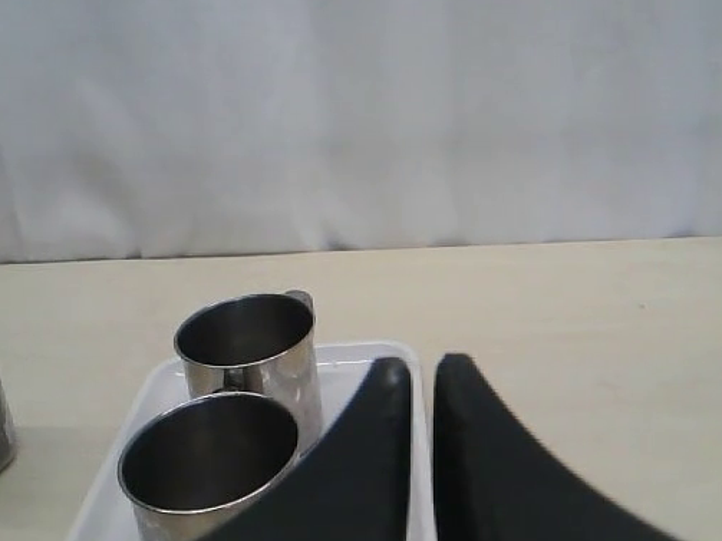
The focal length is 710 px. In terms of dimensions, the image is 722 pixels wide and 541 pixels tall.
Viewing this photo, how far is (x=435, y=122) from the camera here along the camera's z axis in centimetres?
65.2

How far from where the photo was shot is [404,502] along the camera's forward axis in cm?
7.8

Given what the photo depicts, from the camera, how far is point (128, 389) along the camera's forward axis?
535 mm

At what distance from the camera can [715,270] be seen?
2.092 feet

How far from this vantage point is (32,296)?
68.4 cm

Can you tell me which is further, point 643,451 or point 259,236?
point 259,236

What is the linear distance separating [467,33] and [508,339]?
0.27 metres

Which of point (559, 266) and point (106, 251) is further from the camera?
point (106, 251)

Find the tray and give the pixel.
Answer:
(128, 425)

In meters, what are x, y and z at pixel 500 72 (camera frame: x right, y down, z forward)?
(0.125, -0.178, 0.624)

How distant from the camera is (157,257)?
2.433 ft

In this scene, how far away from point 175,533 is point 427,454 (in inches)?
6.44

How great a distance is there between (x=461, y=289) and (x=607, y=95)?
0.22 meters

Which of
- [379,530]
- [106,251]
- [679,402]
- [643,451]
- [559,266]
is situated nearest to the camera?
[379,530]

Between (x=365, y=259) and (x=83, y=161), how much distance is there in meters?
0.28

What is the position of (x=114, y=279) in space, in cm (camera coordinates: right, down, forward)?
(-23.9, 0.8, 70.4)

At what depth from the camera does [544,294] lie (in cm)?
61.6

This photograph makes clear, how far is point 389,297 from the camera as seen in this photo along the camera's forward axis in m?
0.63
